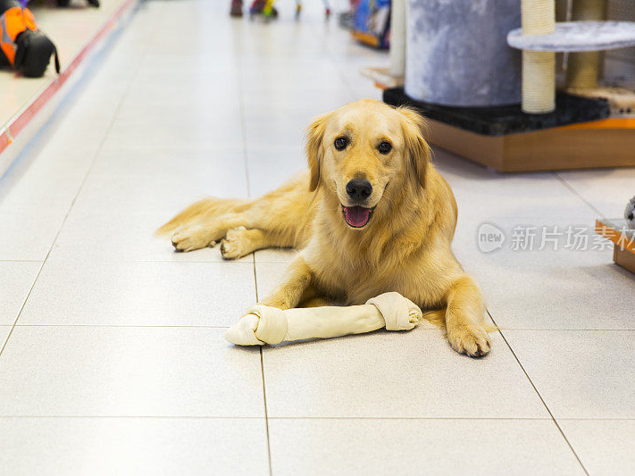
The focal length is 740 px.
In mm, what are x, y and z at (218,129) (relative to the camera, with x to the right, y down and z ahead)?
(-590, -644, 4423)

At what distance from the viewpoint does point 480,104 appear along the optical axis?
12.6 feet

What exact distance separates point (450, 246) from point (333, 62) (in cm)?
418

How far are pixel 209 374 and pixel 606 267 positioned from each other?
155cm

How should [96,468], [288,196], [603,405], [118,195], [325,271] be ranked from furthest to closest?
[118,195] → [288,196] → [325,271] → [603,405] → [96,468]

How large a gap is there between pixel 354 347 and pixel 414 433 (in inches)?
16.8

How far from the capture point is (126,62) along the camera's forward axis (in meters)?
6.23

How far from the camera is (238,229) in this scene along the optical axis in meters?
2.82

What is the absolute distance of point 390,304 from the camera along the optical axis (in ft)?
7.14

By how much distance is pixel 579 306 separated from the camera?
94.4 inches

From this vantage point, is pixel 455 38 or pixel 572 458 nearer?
pixel 572 458

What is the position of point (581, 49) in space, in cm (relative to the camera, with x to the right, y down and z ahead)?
(119, -85, 333)

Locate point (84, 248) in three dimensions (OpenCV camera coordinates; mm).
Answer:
(-863, 40, 2752)

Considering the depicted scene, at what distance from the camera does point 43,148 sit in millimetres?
3958

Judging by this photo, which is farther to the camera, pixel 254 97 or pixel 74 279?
pixel 254 97

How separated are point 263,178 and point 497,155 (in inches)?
45.8

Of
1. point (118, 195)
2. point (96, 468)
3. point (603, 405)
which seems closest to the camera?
point (96, 468)

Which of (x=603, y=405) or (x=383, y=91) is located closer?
(x=603, y=405)

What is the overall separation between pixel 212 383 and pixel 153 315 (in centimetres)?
45

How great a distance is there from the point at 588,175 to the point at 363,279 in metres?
1.94

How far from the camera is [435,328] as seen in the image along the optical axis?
87.8 inches

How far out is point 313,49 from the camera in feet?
23.4

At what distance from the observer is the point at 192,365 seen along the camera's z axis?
1.99 m
